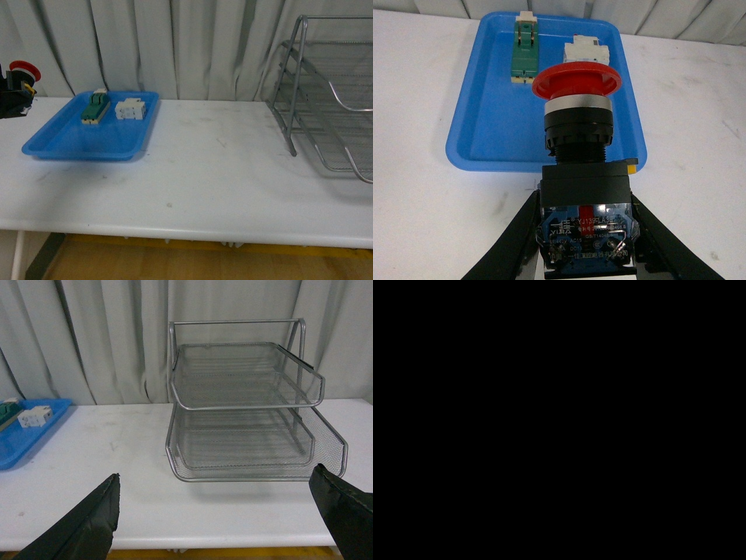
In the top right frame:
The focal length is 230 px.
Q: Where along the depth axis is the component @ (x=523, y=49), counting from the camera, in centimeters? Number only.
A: 38.7
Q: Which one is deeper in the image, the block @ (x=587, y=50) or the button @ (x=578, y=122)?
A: block
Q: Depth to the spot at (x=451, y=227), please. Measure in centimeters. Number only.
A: 27.3
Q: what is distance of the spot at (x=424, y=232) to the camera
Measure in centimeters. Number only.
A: 26.8
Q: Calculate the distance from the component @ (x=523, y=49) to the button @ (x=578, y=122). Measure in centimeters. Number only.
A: 34.5
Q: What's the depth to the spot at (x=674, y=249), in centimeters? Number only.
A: 6.7
